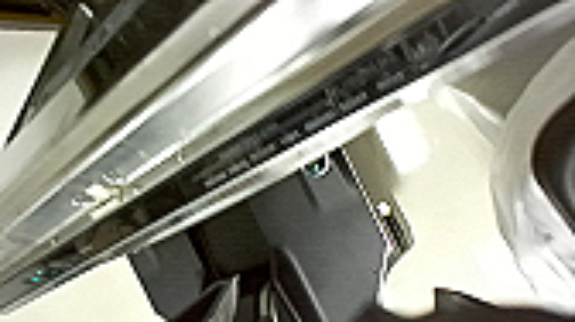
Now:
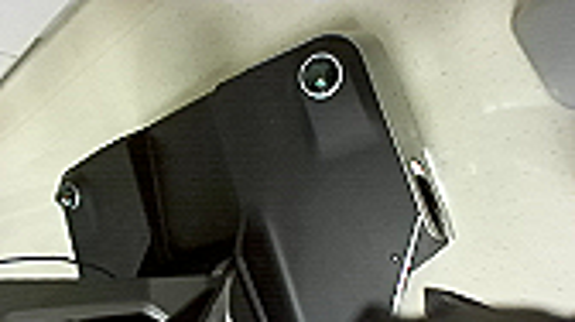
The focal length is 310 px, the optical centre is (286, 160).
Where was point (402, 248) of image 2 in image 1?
[378, 263]
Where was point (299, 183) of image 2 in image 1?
[308, 229]
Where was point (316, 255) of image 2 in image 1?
[325, 272]
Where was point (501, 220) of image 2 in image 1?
[447, 216]
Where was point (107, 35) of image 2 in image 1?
hidden
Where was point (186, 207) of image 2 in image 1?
[224, 242]
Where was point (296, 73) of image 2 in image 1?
hidden
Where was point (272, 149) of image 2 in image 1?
[286, 207]
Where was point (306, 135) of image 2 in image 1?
[309, 198]
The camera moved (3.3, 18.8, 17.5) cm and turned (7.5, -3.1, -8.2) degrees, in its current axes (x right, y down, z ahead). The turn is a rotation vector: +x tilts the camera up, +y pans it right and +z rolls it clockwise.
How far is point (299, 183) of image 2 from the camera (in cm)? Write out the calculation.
Match in image 1: (308, 229)
Lens distortion: small
Corrected for the turn = (308, 229) rotated by (-7.5, 3.1, 8.2) degrees = (313, 277)
Disparity in y = 277 - 183 = 94 px
Pixels from centre = 277 - 160 = 117 px
Depth = (focal length * move down - pixels from centre * move ahead) / disparity = (310 * 18.8 - 117 * 17.5) / 94 = (5828 - 2047.5) / 94 = 3780.5 / 94 = 40.2 cm
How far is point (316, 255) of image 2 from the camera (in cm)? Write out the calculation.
Match in image 1: (325, 272)
Lens distortion: small
Corrected for the turn = (325, 272) rotated by (-7.5, 3.1, 8.2) degrees = (324, 327)
Disparity in y = 327 - 255 = 72 px
Pixels from centre = 327 - 160 = 167 px
Depth = (focal length * move down - pixels from centre * move ahead) / disparity = (310 * 18.8 - 167 * 17.5) / 72 = (5828 - 2922.5) / 72 = 2905.5 / 72 = 40.4 cm
